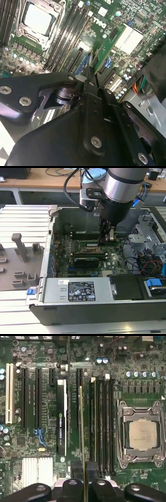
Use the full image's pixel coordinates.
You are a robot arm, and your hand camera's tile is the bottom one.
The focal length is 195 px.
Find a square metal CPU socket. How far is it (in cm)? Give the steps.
Pixel: (143, 435)
Edges: (141, 407), (141, 461)
Apparent span = 461 - 407 = 54 px
Physical span ≈ 8.2 cm
Distance from the camera = focal length * physical span / apparent span = 195 * 8.2 / 54 = 29.6 cm
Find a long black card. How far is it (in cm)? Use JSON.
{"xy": [61, 417], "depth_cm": 22.2}
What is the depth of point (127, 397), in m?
0.301
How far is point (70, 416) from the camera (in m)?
0.293
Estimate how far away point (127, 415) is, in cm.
29.4
